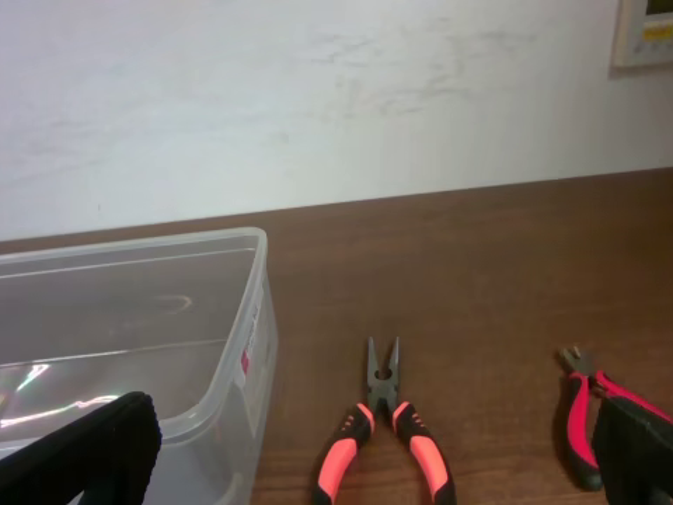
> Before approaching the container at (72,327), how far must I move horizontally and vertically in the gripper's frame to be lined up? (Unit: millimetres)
246 mm to the left, then 137 mm down.
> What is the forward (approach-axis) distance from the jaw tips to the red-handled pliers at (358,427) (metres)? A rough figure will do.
About 0.14 m.
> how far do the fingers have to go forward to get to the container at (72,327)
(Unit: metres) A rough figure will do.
About 0.23 m.
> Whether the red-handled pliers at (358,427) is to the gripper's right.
No.
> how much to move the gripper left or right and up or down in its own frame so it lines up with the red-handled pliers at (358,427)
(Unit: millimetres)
11 mm to the left, then 145 mm down.
